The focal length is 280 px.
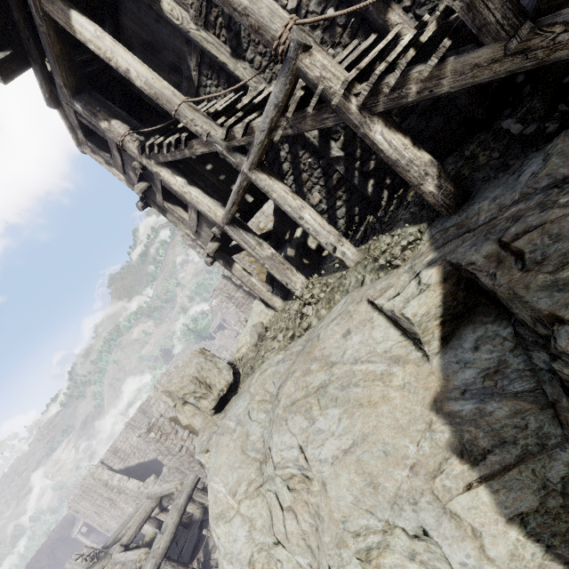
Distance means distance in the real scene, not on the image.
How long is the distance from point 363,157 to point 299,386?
5255mm

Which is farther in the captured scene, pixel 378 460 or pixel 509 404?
pixel 378 460

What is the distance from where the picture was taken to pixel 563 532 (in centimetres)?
239

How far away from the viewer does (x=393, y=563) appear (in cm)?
327

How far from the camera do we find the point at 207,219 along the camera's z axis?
8.42 meters

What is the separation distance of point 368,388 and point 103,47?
25.1 feet

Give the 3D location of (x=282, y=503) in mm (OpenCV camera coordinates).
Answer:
(-40, 3903, 5066)

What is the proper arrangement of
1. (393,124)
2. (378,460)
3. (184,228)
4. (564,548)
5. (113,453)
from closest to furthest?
(564,548) → (378,460) → (393,124) → (184,228) → (113,453)

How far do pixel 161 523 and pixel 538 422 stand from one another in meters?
20.5

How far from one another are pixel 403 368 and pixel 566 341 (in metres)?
1.86

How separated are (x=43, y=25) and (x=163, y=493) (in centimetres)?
1589

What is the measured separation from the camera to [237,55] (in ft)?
21.1

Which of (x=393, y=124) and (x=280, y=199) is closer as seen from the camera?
(x=393, y=124)

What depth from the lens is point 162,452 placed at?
18844 millimetres

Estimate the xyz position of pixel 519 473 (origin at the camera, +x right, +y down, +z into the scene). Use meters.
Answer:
(2.16, 1.73, 2.61)

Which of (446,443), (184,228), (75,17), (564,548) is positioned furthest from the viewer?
(184,228)

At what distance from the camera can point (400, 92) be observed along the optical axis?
3.45m

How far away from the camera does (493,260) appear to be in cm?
297

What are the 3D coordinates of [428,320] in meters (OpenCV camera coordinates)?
(1.79, 0.45, 3.53)

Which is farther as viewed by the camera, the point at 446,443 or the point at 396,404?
the point at 396,404

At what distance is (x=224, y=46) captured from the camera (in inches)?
252

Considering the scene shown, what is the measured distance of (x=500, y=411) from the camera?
2883 millimetres

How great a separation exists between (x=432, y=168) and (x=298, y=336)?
14.4 feet
